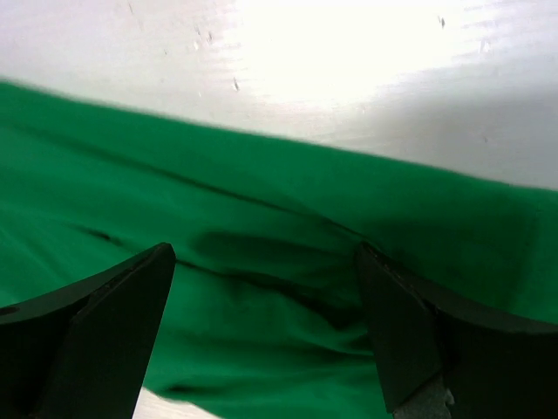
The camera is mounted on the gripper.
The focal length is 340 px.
the spot at (366, 65) z-depth:
12.7 centimeters
camera range to the spot at (204, 235):
17.3 centimeters
sensor-to-spot at (99, 291) distance:
9.1 centimeters
direct distance the spot at (259, 143)–the spot at (99, 291):
8.8 centimeters
camera proximity the spot at (384, 299) vs the spot at (259, 143):
The spot at (384, 299)
the spot at (323, 346) depth from viewpoint:
16.9 centimeters
